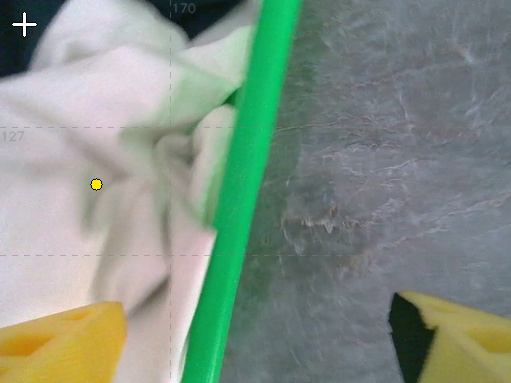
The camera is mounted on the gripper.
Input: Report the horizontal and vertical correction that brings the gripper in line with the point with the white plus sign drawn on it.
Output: left 14.0 cm / up 8.1 cm
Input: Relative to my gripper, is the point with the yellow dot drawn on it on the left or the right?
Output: left
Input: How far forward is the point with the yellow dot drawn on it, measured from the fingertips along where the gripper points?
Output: 6.7 cm
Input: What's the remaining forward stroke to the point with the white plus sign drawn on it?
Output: 14.2 cm
